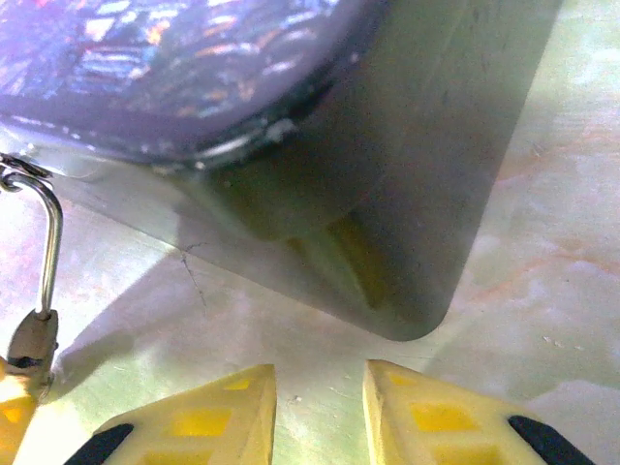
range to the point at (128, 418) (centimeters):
6.7
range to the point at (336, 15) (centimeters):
3.3
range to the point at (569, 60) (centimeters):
11.9
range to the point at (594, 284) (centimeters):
9.0
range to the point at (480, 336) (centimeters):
9.4
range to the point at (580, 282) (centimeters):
9.1
